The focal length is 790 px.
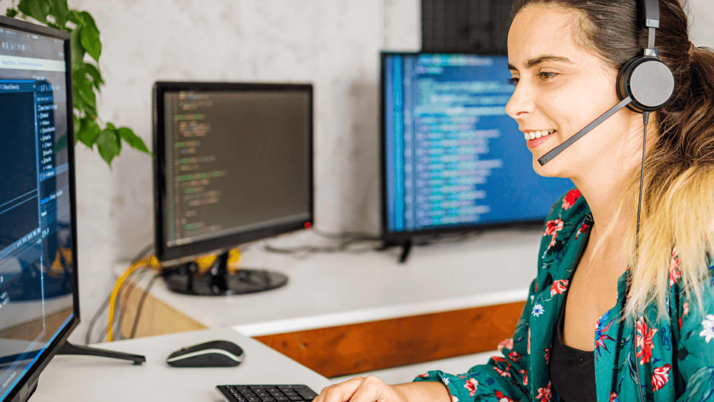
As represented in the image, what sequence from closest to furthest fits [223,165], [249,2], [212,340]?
[212,340] < [223,165] < [249,2]

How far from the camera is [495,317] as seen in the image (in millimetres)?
1785

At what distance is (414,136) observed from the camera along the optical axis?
2088mm

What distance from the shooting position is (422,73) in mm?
2082

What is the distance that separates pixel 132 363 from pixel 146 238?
0.95m

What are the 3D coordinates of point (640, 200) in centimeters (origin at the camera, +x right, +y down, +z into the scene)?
(34, 0, 93)

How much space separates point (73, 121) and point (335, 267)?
1.02 metres

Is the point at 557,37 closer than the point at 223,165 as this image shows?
Yes

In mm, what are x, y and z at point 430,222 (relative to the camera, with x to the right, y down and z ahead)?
(201, 58, 2133)

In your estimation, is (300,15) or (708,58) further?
(300,15)

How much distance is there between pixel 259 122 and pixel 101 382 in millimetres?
875

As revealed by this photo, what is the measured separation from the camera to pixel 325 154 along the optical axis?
2280 millimetres

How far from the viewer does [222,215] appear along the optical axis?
70.0 inches

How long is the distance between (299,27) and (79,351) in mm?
1265

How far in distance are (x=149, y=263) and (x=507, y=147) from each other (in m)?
1.01

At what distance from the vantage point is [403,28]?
2.32m

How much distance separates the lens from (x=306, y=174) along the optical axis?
79.3 inches

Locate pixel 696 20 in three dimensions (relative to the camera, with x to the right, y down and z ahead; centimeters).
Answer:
(113, -60, 253)

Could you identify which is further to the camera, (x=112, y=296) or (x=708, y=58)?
(x=112, y=296)

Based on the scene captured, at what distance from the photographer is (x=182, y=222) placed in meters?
1.68

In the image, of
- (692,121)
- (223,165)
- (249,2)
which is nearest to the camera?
(692,121)

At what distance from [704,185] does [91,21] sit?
0.92 meters

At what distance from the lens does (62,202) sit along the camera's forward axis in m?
1.01
